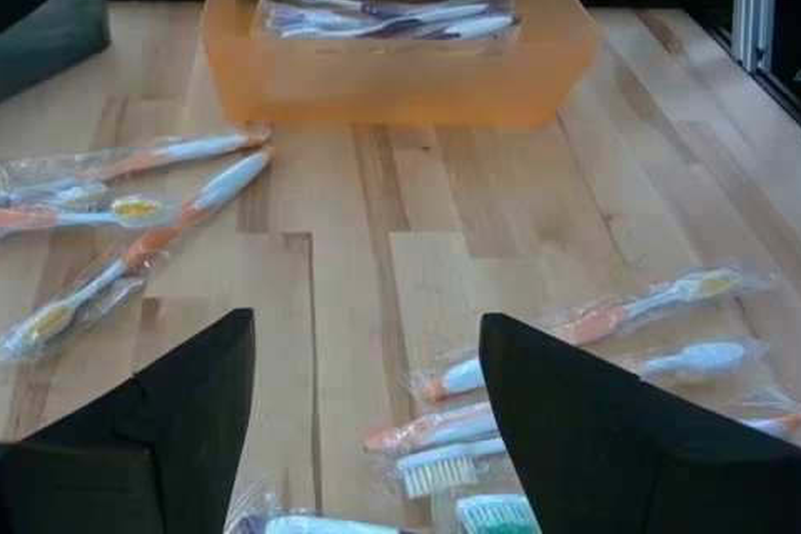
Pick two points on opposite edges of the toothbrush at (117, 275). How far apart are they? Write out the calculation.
True size ≈ 17.7 cm
Endpoints: (5, 360), (268, 163)
Apparent size = √((268 − 5)² + (360 − 163)²) = 329 px
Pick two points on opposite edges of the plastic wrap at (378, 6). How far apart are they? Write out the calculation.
True size ≈ 19.7 cm
Endpoints: (261, 5), (511, 8)
Apparent size = √((511 − 261)² + (8 − 5)²) = 250 px
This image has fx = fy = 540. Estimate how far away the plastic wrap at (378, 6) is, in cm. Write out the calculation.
Distance from the camera = focal length × true size ÷ apparent size = 540 × 19.7 ÷ 250 = 42.6 cm
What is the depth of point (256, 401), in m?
0.24
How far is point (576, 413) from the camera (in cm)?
7.4
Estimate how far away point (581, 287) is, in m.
0.29
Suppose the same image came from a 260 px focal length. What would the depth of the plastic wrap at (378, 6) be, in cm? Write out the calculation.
Distance from the camera = focal length × true size ÷ apparent size = 260 × 19.7 ÷ 250 = 20.5 cm
